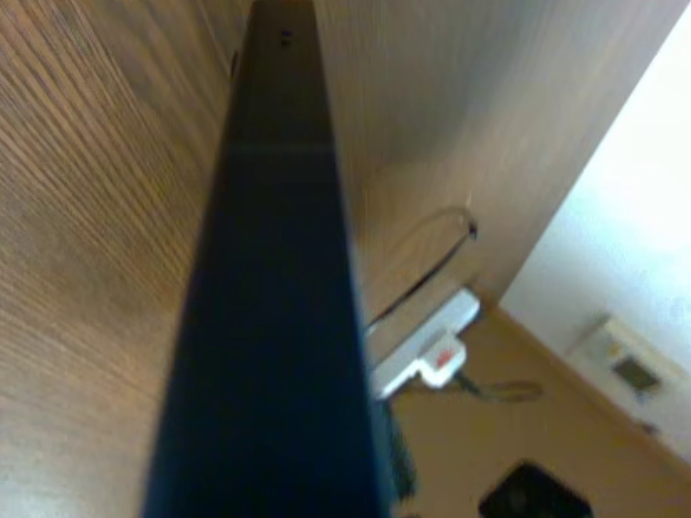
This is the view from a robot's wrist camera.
i need the depth for pixel [4, 356]
Roughly is fine.
Answer:
157 mm
Would pixel [364, 76] be more than 280 mm from the camera in this shot? Answer yes or no.
Answer:
no
If I drew a straight line from pixel [465, 245] to pixel [4, 356], how long would it be? Roughly is fine.
Answer:
408 mm
Pixel [396, 265]: less than 220 mm from camera? Answer yes or no.
Answer:
no
ok so pixel [37, 481] and pixel [465, 245], which one is further away from the camera in this shot
Answer:
pixel [465, 245]
